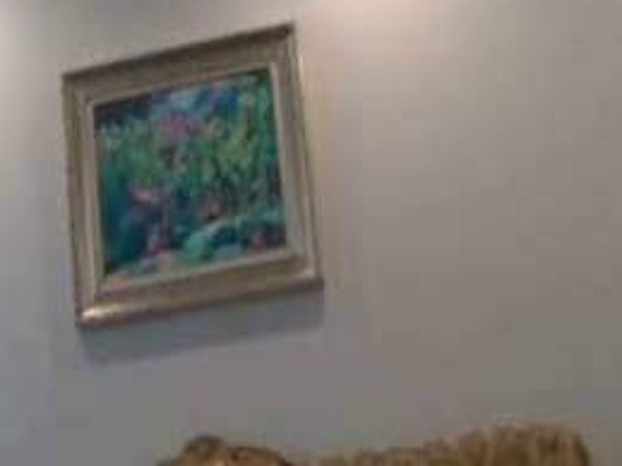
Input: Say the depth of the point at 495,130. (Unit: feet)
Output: 8.2 feet
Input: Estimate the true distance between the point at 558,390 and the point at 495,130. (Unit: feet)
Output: 2.0 feet
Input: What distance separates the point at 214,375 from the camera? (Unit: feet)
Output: 7.8 feet
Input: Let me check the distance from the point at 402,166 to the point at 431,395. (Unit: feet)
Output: 1.8 feet
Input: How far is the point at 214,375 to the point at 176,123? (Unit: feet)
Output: 2.1 feet
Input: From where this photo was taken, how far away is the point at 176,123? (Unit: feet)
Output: 8.3 feet
